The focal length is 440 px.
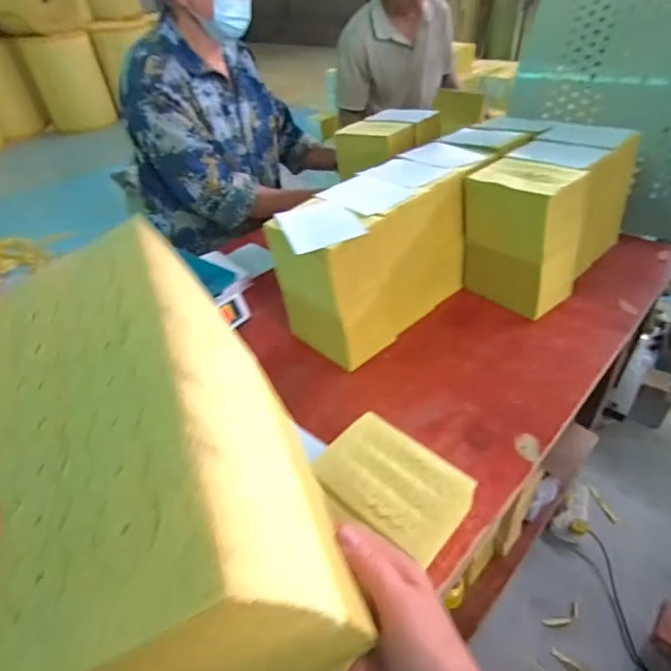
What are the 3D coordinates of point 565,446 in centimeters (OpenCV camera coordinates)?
(52.2, 25.2, 100.1)

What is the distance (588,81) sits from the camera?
960mm

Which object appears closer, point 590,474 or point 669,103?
point 669,103

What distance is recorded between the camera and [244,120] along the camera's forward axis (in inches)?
44.04

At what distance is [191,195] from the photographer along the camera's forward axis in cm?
104.5

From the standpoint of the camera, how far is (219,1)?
0.954 meters

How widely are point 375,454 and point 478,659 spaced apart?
36.92 inches

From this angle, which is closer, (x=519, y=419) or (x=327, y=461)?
(x=327, y=461)

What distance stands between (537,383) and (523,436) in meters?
0.124

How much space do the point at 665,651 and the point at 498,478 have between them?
86.2cm

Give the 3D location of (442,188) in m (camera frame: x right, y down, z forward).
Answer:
(0.182, -0.250, 0.748)

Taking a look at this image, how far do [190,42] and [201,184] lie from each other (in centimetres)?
31.8

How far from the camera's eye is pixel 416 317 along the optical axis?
824 mm

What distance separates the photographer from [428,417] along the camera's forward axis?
66.2cm

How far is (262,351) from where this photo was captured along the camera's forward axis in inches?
29.66

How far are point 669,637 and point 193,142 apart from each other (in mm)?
1545

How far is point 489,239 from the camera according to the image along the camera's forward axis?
0.781 m

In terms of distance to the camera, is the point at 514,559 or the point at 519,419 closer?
the point at 519,419

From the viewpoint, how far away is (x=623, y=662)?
1.105 meters

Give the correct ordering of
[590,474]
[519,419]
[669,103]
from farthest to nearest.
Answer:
[590,474] → [669,103] → [519,419]

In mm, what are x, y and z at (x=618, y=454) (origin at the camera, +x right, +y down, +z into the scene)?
(1005, 421, 1566)

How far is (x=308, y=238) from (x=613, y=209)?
25.13 inches

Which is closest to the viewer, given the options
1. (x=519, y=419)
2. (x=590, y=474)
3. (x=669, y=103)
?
(x=519, y=419)
